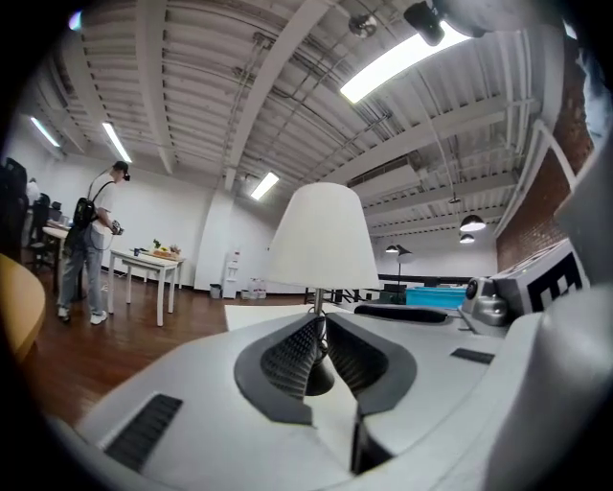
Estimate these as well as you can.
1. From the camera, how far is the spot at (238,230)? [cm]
It's 316.3 centimetres away.
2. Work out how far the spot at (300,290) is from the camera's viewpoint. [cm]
Depth: 406.9 centimetres.
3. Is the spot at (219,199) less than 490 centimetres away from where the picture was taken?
yes
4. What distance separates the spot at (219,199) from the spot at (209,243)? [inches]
The distance is about 38.9 inches.
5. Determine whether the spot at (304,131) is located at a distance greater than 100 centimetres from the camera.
yes
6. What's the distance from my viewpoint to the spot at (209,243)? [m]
Around 2.653 metres.
